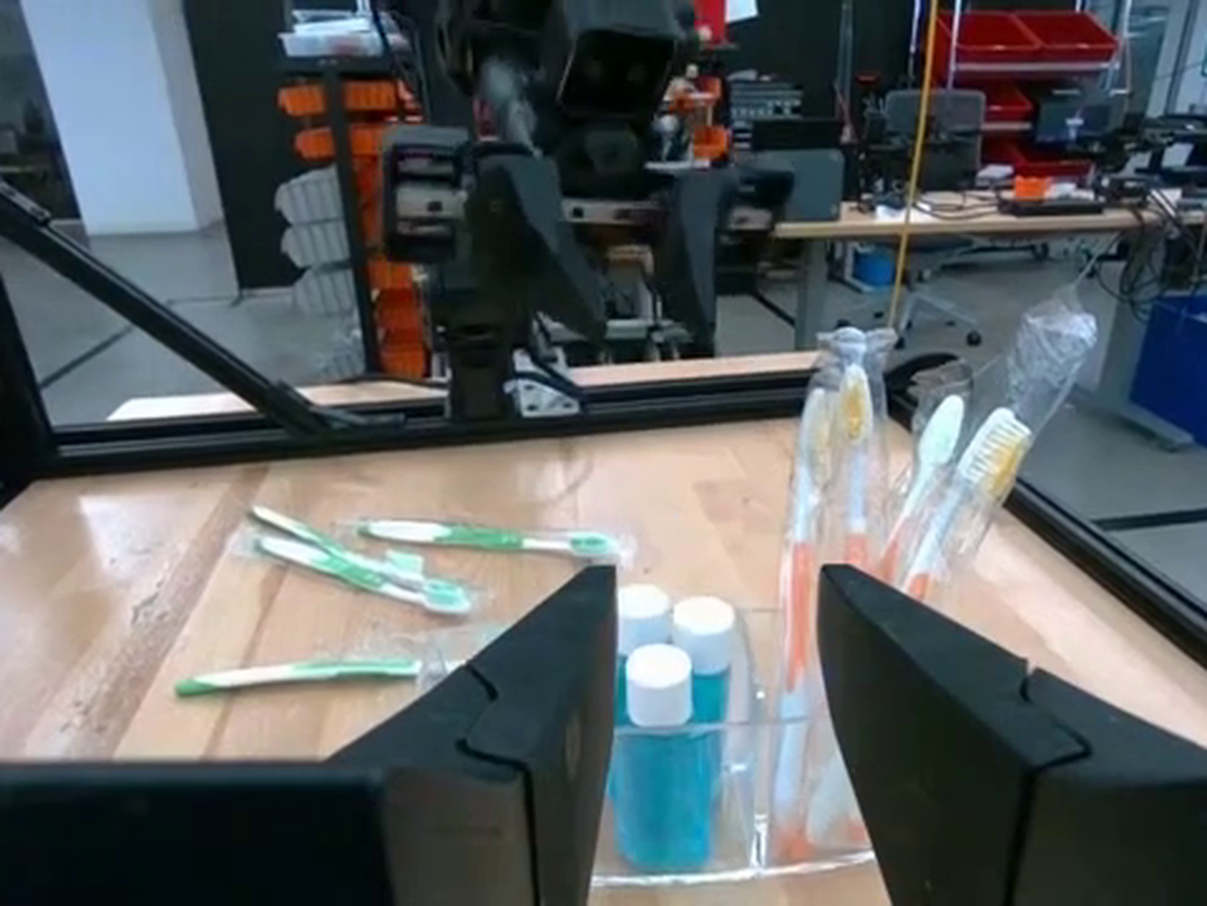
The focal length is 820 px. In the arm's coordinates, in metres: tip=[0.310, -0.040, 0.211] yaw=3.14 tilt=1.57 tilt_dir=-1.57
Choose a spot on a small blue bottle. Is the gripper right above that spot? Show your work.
Small blue bottle: pixel (665, 783)
Where the gripper would land: below the picture
Offset right in the picture ≈ -0.007 m
Offset up in the picture ≈ 0.135 m
Picture right, in the arm's axes = (cos(yaw), sin(yaw)) = (cos(3.14), sin(3.14)) = (-1.000, 0.002)
Picture up, in the arm's axes = (-sin(yaw), cos(yaw)) = (-0.002, -1.000)
Move = offset right × picture right + offset up × picture up = -0.007 × (-1.000, 0.002) + 0.135 × (-0.002, -1.000) = (0.007, -0.135) m
Goal = tip + move = (0.310, -0.040) + (0.007, -0.135) = (0.317, -0.175) m
Distance to move = √(0.007² + (-0.135)²) = 0.135 m
Lined up (within 0.02 m)? 0.135 ≥ 0.02, so no
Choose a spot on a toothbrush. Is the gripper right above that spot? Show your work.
Toothbrush: pixel (989, 466)
Where the gripper would land: below the picture
Offset right in the picture ≈ 0.112 m
Offset up in the picture ≈ 0.175 m
Picture right, in the arm's axes = (cos(yaw), sin(yaw)) = (cos(3.14), sin(3.14)) = (-1.000, 0.002)
Picture up, in the arm's axes = (-sin(yaw), cos(yaw)) = (-0.002, -1.000)
Move = offset right × picture right + offset up × picture up = 0.112 × (-1.000, 0.002) + 0.175 × (-0.002, -1.000) = (-0.112, -0.175) m
Goal = tip + move = (0.310, -0.040) + (-0.112, -0.175) = (0.198, -0.215) m
Distance to move = √((-0.112)² + (-0.175)²) = 0.208 m
Lined up (within 0.02 m)? 0.208 ≥ 0.02, so no
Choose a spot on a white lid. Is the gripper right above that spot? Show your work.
White lid: pixel (642, 600)
Where the gripper would land: below the picture
Offset right in the picture ≈ -0.014 m
Offset up in the picture ≈ 0.180 m
Picture right, in the arm's axes = (cos(yaw), sin(yaw)) = (cos(3.14), sin(3.14)) = (-1.000, 0.002)
Picture up, in the arm's axes = (-sin(yaw), cos(yaw)) = (-0.002, -1.000)
Move = offset right × picture right + offset up × picture up = -0.014 × (-1.000, 0.002) + 0.180 × (-0.002, -1.000) = (0.014, -0.180) m
Goal = tip + move = (0.310, -0.040) + (0.014, -0.180) = (0.324, -0.220) m
Distance to move = √(0.014² + (-0.180)²) = 0.181 m
Lined up (within 0.02 m)? 0.181 ≥ 0.02, so no
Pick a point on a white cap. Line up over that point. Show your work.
White cap: pixel (660, 665)
Where the gripper would land: below the picture
Offset right in the picture ≈ -0.008 m
Offset up in the picture ≈ 0.142 m
Picture right, in the arm's axes = (cos(yaw), sin(yaw)) = (cos(3.14), sin(3.14)) = (-1.000, 0.002)
Picture up, in the arm's axes = (-sin(yaw), cos(yaw)) = (-0.002, -1.000)
Move = offset right × picture right + offset up × picture up = -0.008 × (-1.000, 0.002) + 0.142 × (-0.002, -1.000) = (0.008, -0.142) m
Goal = tip + move = (0.310, -0.040) + (0.008, -0.142) = (0.318, -0.182) m
Distance to move = √(0.008² + (-0.142)²) = 0.142 m
Lined up to begin with (within 0.02 m)? 0.142 ≥ 0.02, so no
